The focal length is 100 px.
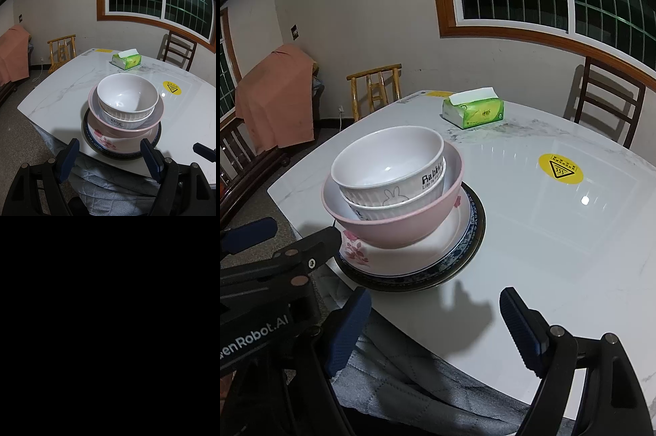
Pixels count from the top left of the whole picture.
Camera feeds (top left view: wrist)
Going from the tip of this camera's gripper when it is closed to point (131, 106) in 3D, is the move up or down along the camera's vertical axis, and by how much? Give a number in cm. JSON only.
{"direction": "up", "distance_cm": 4.5}

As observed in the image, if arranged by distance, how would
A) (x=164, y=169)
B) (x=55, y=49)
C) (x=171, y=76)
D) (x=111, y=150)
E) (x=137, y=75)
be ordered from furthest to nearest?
1. (x=55, y=49)
2. (x=171, y=76)
3. (x=137, y=75)
4. (x=111, y=150)
5. (x=164, y=169)

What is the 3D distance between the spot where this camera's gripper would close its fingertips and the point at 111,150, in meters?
0.07

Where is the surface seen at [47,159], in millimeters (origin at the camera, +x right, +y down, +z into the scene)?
(-541, 443, 704)

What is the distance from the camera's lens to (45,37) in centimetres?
124.2

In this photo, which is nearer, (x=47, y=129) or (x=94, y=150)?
(x=94, y=150)

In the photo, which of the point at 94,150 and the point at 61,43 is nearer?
the point at 94,150

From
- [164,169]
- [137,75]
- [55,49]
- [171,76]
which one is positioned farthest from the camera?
[55,49]

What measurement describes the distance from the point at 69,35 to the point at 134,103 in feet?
5.11

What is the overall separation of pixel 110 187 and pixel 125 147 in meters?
0.12

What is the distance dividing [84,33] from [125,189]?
156.7 cm

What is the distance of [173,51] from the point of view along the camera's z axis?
814 millimetres

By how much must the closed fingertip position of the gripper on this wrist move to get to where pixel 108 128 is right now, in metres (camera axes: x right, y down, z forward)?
(-0.001, -0.008, 0.035)

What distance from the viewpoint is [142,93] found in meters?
0.21

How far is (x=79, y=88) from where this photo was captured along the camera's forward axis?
1.245 ft

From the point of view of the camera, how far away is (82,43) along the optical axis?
4.022 feet

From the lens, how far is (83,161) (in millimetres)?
247

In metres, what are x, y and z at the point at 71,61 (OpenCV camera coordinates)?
(-0.230, -0.297, 0.572)

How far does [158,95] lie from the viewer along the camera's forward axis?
16.8cm

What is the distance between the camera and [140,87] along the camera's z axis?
0.22 metres

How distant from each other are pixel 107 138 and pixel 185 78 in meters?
0.58

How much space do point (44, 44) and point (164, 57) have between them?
1952 millimetres

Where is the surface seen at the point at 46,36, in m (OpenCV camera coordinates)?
(-1.086, -1.285, 1.217)

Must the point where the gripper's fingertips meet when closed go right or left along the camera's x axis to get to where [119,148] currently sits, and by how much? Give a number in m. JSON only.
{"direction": "right", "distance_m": 0.022}

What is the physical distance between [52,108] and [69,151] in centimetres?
28.2

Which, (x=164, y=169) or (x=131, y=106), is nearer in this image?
(x=164, y=169)

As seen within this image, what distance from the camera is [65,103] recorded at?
0.33 m
